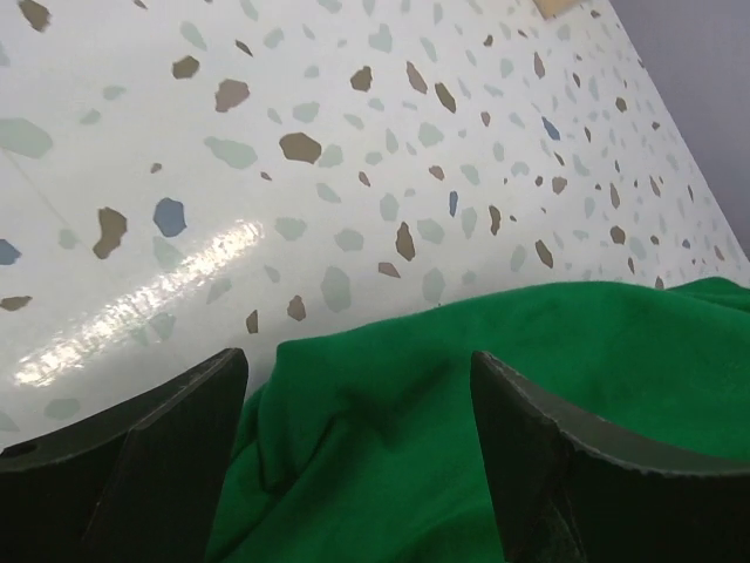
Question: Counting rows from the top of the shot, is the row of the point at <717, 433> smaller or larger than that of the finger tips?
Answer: larger

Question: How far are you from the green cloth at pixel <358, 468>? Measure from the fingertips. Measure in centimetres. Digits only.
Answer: 5.5

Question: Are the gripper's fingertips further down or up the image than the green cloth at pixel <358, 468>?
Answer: up

